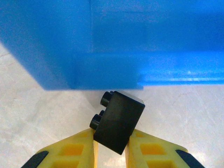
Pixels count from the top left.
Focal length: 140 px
Prompt: Checking: how far is the spot at column 126, row 130 from my camera right now?
Response: About 7.7 cm

Prompt: I need to know: is the small black lego at column 119, row 121 over 4 cm from the camera? Reply YES or NO.
Response: YES

Prompt: Tell which is farther away: the spot at column 63, row 150 or the spot at column 51, row 109.
Response: The spot at column 51, row 109

Prompt: What's the z-distance of the spot at column 90, row 6 from the camera?
Response: About 10.5 cm

Prompt: Please report the distance between the lens and the spot at column 37, row 141.
Response: About 11.4 cm

Prompt: In this picture, how far from the camera is the spot at column 66, row 86?
Response: About 5.3 cm

Prompt: At what distance from the camera does the spot at column 124, row 21 appear?
Response: About 10.6 cm

Prompt: From the spot at column 124, row 21, how far is the small black lego at column 119, row 121?
Response: About 7.6 cm

